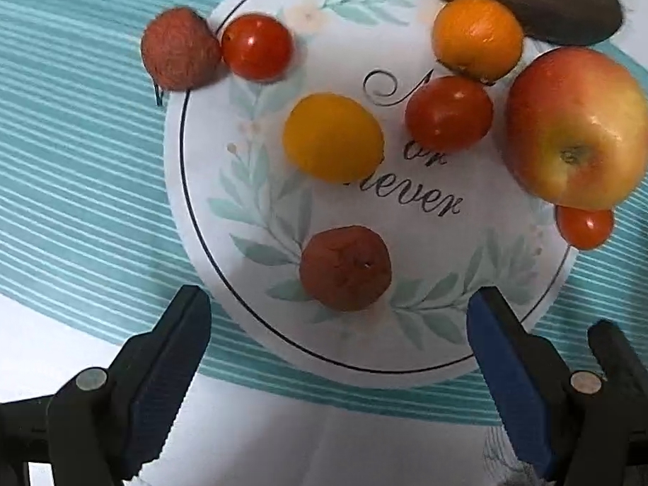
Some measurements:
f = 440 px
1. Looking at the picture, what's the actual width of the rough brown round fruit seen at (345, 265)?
3.2 cm
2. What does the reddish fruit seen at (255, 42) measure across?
2.6 cm
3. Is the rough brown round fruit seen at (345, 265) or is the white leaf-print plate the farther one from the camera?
the white leaf-print plate
